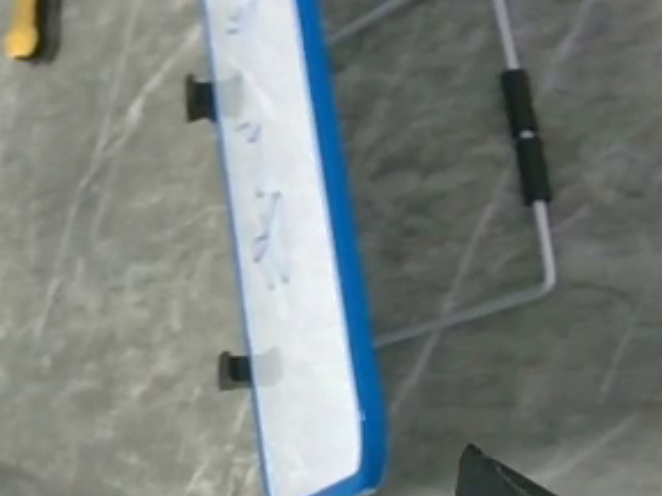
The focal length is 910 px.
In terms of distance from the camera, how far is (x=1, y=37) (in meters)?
0.67

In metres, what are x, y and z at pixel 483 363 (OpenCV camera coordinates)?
(0.061, 0.048, 0.373)

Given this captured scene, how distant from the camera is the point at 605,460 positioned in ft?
1.10

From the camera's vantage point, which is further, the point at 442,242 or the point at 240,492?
the point at 240,492

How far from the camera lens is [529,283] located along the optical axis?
1.204 ft

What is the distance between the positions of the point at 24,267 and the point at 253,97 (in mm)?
332

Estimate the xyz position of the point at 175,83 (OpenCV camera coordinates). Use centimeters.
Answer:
(-9.0, -9.4, 52.9)

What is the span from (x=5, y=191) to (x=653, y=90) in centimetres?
45.3

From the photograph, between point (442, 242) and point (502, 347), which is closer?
point (502, 347)

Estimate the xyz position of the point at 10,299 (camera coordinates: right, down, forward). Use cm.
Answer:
(-22.6, 3.6, 61.7)

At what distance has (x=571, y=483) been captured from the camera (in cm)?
34.3

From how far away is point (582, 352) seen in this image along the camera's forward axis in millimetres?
349

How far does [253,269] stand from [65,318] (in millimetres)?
231

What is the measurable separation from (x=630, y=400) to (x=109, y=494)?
1.032ft

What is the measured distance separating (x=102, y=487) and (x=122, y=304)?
112mm

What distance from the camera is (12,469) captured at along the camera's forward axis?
1.931 ft

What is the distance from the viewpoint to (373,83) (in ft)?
1.42

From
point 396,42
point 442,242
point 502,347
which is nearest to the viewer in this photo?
point 502,347

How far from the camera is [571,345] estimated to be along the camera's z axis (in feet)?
1.16

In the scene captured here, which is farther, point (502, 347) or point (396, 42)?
point (396, 42)

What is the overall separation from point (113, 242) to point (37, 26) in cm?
17.2

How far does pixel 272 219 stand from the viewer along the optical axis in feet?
1.06

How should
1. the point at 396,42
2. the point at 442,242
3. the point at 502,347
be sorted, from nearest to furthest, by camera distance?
the point at 502,347 < the point at 442,242 < the point at 396,42
